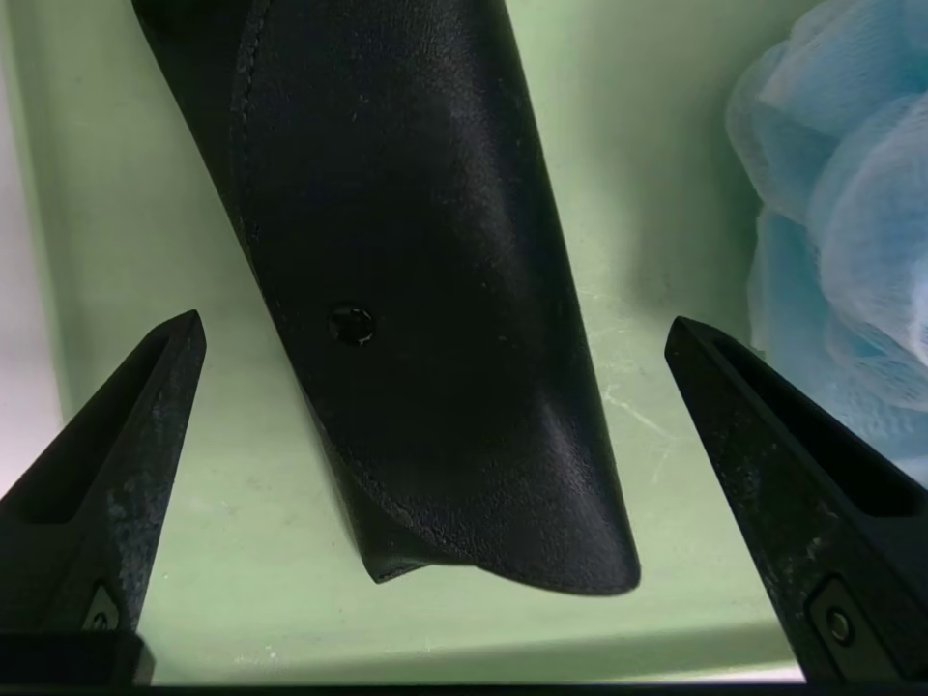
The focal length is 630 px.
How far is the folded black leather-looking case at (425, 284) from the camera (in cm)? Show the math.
Actual size ~ 6.5 cm
Edges: (273, 322), (565, 251)
Size in pixels = sqrt((565 - 273)**2 + (322 - 251)**2) = 301 px
Distance from the camera = focal length * actual size / size in pixels = 630 * 6.5 / 301 = 13.6 cm
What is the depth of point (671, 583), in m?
0.201
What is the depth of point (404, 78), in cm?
11.8
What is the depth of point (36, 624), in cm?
6.1
